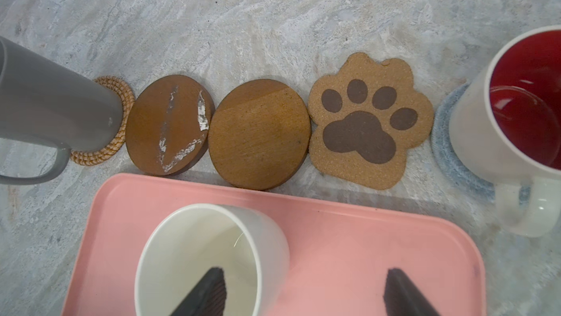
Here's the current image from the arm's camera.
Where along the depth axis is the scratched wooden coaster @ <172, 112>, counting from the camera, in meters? 0.300 meters
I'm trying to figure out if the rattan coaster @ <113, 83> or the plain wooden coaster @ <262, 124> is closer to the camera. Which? The plain wooden coaster
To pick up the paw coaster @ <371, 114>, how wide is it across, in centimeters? 11.6 centimeters
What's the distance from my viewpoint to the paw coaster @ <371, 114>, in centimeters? 25.5 centimeters
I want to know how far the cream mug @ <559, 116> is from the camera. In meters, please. 0.208 meters
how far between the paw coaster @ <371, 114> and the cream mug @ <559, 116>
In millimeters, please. 144 millimeters
